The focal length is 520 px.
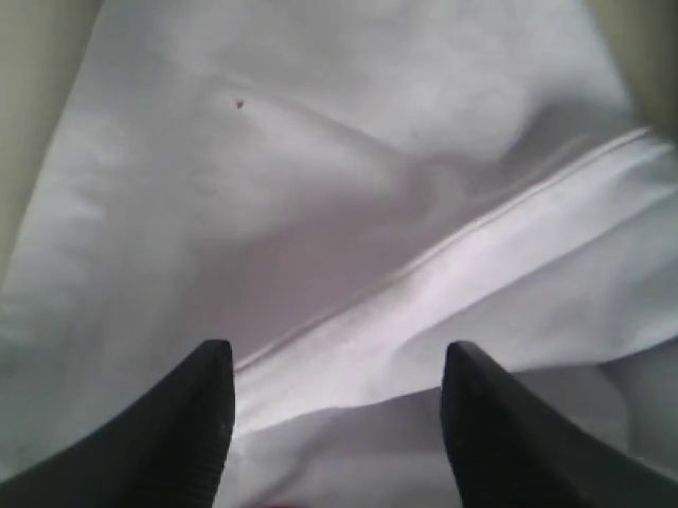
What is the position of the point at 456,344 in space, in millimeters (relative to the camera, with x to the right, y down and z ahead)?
(26, 24, 114)

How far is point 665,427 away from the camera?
0.203 meters

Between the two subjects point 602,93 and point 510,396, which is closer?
point 510,396

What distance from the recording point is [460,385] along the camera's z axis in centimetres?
10.5

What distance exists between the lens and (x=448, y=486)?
189 millimetres

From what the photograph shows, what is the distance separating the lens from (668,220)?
0.206 meters

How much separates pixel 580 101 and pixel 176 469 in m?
0.199

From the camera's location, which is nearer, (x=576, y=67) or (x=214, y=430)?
(x=214, y=430)

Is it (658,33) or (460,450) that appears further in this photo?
(658,33)

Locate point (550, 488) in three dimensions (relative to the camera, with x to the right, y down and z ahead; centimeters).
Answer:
(2.7, 3.2, 6.7)

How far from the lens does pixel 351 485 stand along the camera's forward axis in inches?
7.28

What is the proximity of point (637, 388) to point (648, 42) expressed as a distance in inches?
5.52

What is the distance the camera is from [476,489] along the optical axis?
9.8cm

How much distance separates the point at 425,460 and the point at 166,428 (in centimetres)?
13.5

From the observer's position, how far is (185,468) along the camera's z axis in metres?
0.086

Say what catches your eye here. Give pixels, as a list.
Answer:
- shirt [319, 192]

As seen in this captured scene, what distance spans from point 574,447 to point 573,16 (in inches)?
7.53

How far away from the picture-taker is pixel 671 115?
0.708ft
